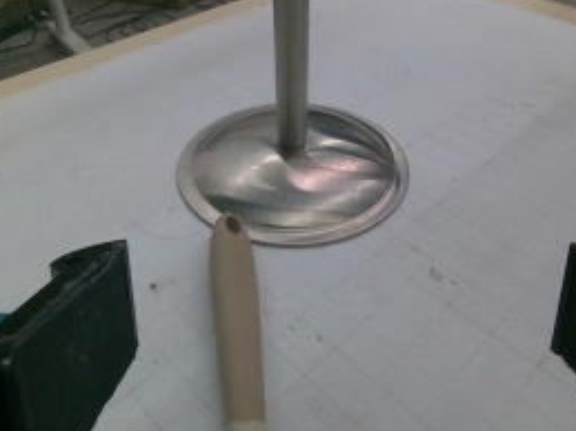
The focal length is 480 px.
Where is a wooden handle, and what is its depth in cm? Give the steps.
Position in the image: (234, 298)
Edge pixels: (220, 362), (260, 360)
Span in the image = √((260 - 220)² + (362 - 360)²) = 40 px
Real span ≈ 1.7 cm
Distance from the camera = focal length × real span / span in the image = 480 × 1.7 / 40 = 20.4 cm
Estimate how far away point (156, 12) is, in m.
2.120
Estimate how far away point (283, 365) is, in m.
0.216
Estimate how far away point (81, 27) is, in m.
2.002
